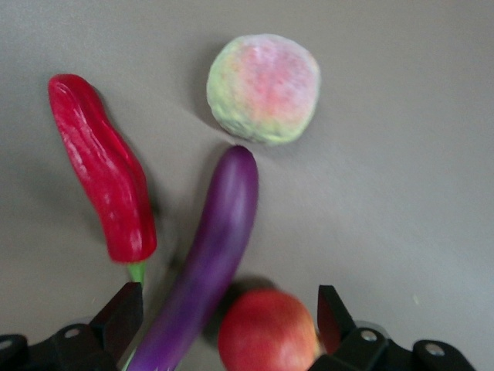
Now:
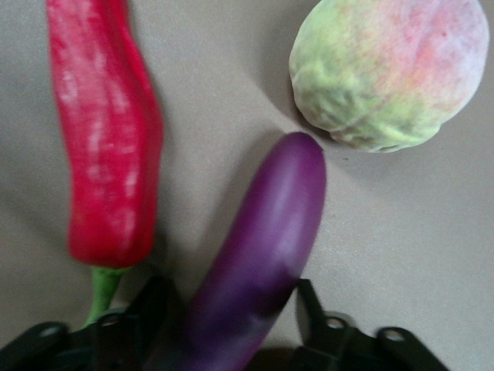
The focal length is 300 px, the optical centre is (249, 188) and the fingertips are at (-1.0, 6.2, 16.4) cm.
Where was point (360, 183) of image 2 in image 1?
[279, 162]
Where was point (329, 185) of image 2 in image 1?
[259, 170]
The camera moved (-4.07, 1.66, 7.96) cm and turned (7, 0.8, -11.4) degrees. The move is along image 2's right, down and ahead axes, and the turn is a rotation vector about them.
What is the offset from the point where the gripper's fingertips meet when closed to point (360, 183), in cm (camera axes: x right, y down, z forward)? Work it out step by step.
Same point in image 1: (279, 162)
Lens distortion: small
Corrected for the turn = (279, 162) rotated by (-7, -0.8, 11.4) degrees = (276, 204)
Disparity in x = 276 − 360 = -84 px
Pixels from centre = 276 − 249 = 27 px
Depth = (focal length × move right − pixels from centre × move ahead) ÷ disparity = (300 × (-4.07) − 27 × 7.96) ÷ (-84) = (-1221 − 214.92) ÷ (-84) = -1435.92 ÷ (-84) = 17.1 cm
Right of the camera = (x − centre x) × depth ÷ focal length = (360 − 249) × 17.1 ÷ 300 = 6.3 cm
Down from the camera = (y − centre y) × depth ÷ focal length = (183 − 188) × 17.1 ÷ 300 = -0.3 cm
From the fingertips = (right, down, depth) − fingertips = (6.3, -0.3, 17.1) − (-1.0, 6.2, 16.4) = (7.3, -6.5, 0.7) cm
Between the fingers? no
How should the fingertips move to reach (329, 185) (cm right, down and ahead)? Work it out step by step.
Same point in image 1: (259, 170)
Lens distortion: small
Corrected for the turn = (259, 170) rotated by (-7, -0.8, 11.4) degrees = (255, 208)
Disparity in x = 255 − 329 = -74 px
Pixels from centre = 255 − 249 = 6 px
Depth = (focal length × move right − pixels from centre × move ahead) ÷ disparity = (300 × (-4.07) − 6 × 7.96) ÷ (-74) = (-1221 − 47.76) ÷ (-74) = -1268.76 ÷ (-74) = 17.1 cm
Right of the camera = (x − centre x) × depth ÷ focal length = (329 − 249) × 17.1 ÷ 300 = 4.6 cm
Down from the camera = (y − centre y) × depth ÷ focal length = (185 − 188) × 17.1 ÷ 300 = -0.2 cm
From the fingertips = (right, down, depth) − fingertips = (4.6, -0.2, 17.1) − (-1.0, 6.2, 16.4) = (5.6, -6.4, 0.7) cm
Between the fingers? no
